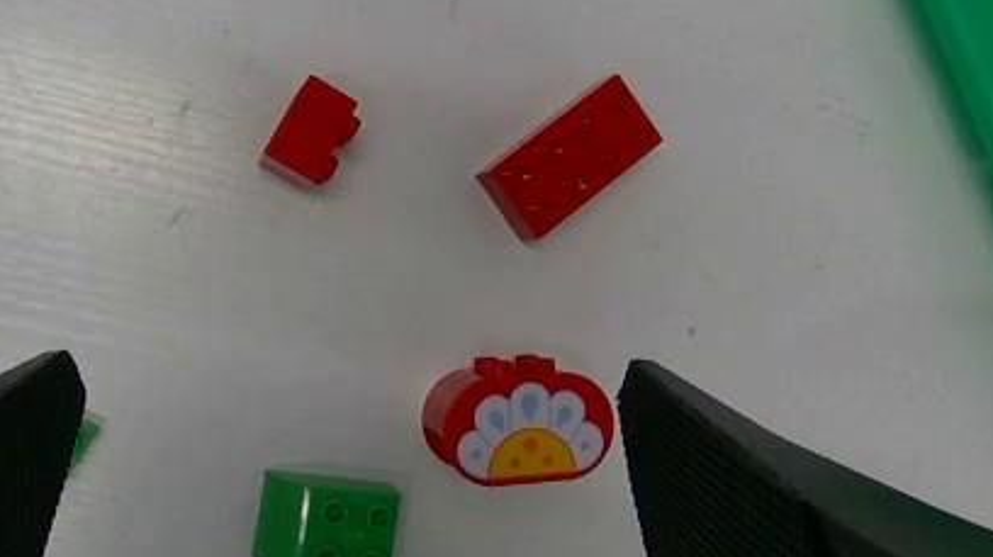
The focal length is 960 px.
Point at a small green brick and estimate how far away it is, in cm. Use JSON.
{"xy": [324, 526], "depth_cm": 33.0}
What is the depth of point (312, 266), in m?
0.35
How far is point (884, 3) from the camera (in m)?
0.40
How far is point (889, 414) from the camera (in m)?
0.40
